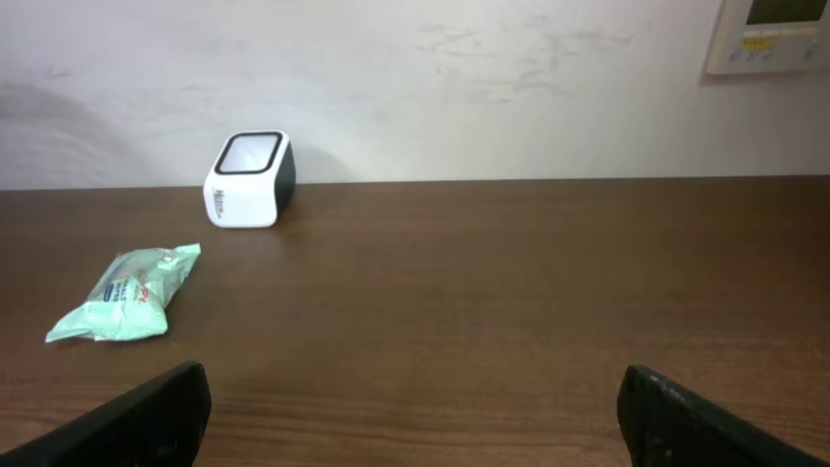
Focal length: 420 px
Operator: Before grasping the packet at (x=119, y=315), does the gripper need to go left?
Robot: Yes
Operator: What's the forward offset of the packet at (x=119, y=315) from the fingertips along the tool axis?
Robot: 210 millimeters
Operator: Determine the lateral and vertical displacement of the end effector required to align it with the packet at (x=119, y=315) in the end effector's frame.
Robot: Left: 241 millimeters / down: 134 millimeters
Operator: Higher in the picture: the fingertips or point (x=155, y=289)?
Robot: Point (x=155, y=289)
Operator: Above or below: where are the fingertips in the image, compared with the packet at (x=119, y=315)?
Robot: Below
